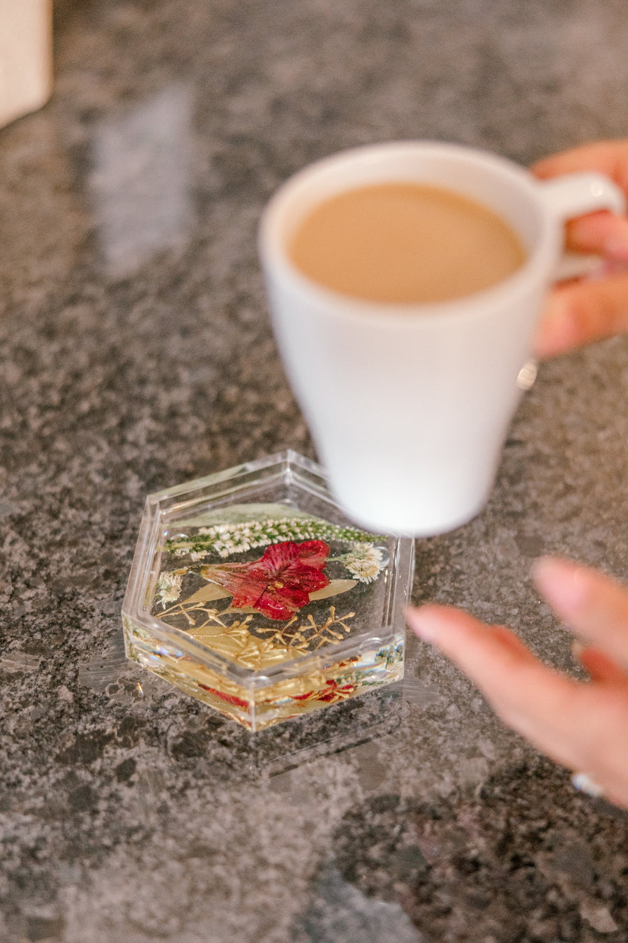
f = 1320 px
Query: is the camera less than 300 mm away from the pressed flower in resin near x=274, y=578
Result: no
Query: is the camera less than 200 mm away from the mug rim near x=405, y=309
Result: no
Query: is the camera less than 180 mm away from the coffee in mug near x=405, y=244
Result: no
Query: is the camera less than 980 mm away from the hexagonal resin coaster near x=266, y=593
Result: yes
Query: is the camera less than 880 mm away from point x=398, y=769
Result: yes
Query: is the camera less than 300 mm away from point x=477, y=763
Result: no
